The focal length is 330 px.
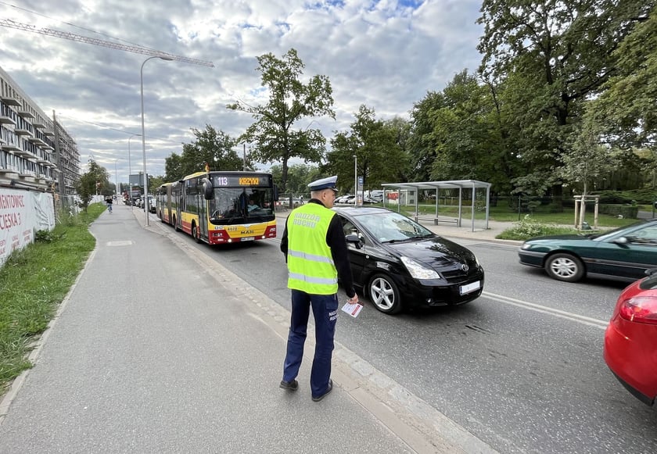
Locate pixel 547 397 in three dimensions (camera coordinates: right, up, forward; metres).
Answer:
(1.87, -1.45, 2.78)

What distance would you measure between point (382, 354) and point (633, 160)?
26841mm

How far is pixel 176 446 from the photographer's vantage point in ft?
7.15

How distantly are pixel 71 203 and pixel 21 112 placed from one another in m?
48.6

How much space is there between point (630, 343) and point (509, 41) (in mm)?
28155

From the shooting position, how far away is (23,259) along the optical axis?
7.51m

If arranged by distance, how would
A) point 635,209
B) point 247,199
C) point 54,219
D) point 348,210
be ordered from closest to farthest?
point 348,210, point 247,199, point 54,219, point 635,209

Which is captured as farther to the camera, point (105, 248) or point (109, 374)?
point (105, 248)

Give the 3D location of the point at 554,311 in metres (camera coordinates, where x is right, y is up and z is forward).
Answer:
(3.30, -1.23, 4.74)

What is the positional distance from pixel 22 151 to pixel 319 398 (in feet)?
232

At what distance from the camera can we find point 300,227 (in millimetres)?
2680

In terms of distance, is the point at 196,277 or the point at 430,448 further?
the point at 196,277

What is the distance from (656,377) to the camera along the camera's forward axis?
214cm

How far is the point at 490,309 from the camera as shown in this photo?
481cm

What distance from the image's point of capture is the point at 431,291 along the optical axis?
4.25 metres

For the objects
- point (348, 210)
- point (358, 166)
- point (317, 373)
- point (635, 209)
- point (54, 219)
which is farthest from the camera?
point (358, 166)

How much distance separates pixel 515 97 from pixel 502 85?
18.4ft

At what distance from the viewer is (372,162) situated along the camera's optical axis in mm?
37219

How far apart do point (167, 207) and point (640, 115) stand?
78.4 ft

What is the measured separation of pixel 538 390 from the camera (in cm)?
288

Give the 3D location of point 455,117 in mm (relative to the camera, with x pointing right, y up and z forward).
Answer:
(11271, 9710, 28891)

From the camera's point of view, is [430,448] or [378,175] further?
[378,175]

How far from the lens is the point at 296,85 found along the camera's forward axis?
1345 inches
